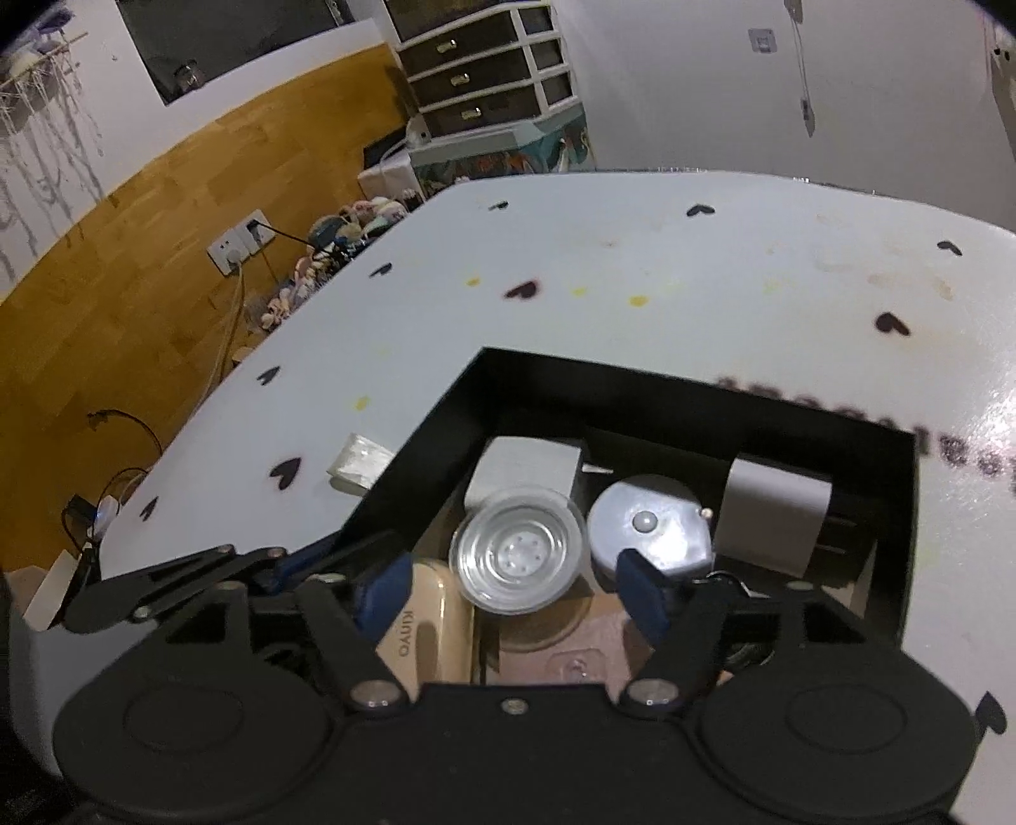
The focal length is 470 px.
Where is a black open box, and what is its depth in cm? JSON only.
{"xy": [572, 381], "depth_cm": 20.6}
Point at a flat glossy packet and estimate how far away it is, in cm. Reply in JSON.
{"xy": [356, 467], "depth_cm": 28.7}
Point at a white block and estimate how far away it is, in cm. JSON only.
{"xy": [521, 473], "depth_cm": 21.5}
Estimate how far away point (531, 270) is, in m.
0.397
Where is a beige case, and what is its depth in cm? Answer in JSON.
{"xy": [426, 635], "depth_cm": 16.8}
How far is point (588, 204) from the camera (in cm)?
45.8
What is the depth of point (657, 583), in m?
0.100
